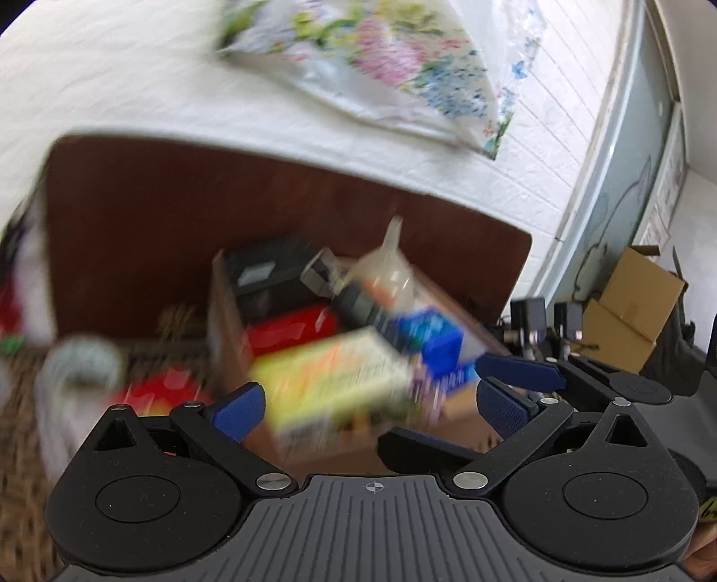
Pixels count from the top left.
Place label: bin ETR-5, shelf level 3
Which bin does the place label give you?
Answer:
ETR-5
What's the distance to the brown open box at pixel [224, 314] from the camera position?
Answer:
29.2 centimetres.
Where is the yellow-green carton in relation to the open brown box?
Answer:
The yellow-green carton is in the open brown box.
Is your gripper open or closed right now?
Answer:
Open
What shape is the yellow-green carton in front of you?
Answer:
Rectangular box shape
